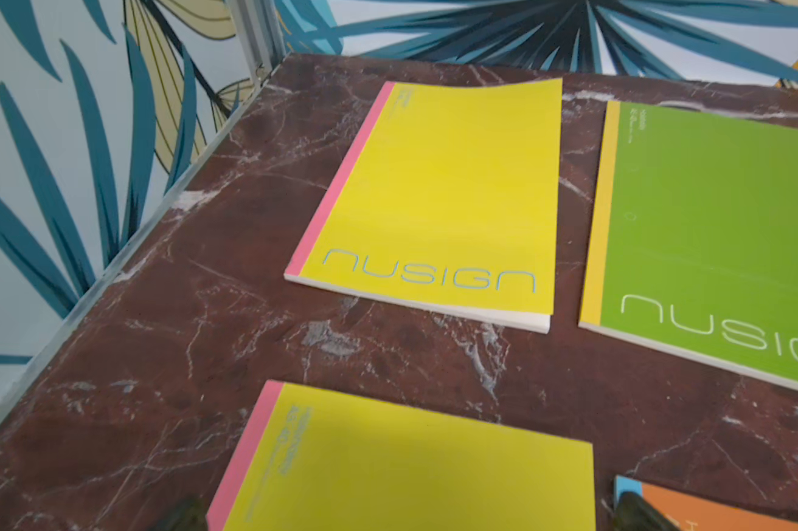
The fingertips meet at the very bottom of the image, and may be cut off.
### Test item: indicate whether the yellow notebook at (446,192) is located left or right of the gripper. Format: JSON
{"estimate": "right"}

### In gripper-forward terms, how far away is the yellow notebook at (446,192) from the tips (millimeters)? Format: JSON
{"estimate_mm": 203}

